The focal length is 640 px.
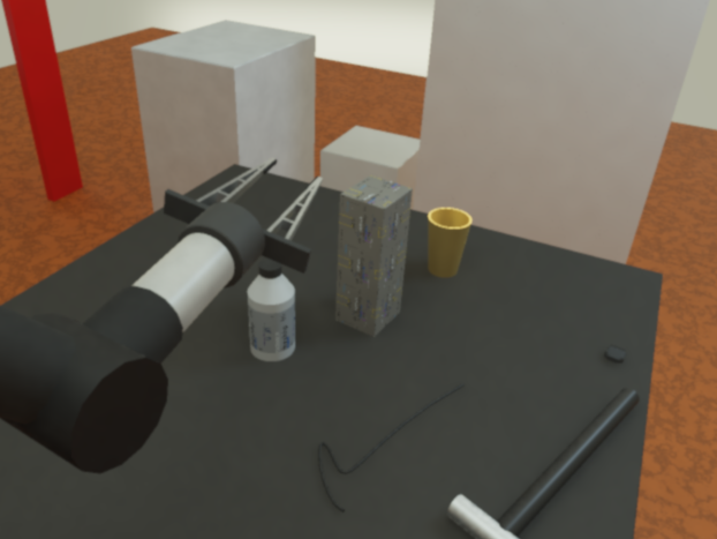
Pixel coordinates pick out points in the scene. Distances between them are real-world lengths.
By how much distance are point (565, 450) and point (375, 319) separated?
0.311 metres

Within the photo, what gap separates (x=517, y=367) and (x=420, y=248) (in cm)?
33.1

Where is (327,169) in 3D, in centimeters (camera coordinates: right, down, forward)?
(-13.5, -43.9, 279.3)

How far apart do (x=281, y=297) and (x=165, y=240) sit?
0.395 metres

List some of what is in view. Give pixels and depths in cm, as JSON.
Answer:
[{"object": "bottle", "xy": [271, 313], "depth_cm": 84.0}, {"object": "box", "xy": [371, 253], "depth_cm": 86.9}, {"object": "cup", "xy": [446, 240], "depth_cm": 103.3}, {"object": "hammer", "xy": [538, 496], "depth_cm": 68.9}]

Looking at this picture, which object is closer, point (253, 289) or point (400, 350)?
point (253, 289)

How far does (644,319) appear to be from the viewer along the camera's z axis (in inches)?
39.76

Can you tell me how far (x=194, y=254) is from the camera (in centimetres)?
45.9

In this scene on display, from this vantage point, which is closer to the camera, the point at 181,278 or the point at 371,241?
the point at 181,278

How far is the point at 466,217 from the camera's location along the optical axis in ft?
3.481

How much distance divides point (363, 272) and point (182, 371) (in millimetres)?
277

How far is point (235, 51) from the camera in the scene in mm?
1981

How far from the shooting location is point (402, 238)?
907mm

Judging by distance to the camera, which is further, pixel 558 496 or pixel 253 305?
pixel 253 305

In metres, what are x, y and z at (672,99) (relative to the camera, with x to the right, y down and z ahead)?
(0.792, -0.428, 1.600)

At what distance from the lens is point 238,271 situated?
1.617 feet

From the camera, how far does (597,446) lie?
76.5 cm

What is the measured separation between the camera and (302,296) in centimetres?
101.8
